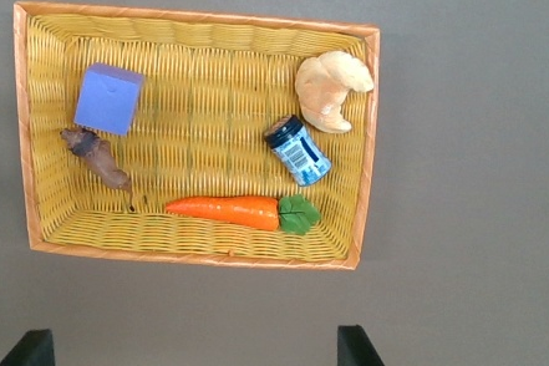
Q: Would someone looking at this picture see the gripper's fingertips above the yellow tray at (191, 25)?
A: No.
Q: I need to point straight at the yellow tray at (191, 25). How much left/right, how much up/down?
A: 2.7 cm left, then 16.1 cm up.
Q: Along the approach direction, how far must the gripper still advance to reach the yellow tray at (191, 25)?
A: About 37.6 cm.
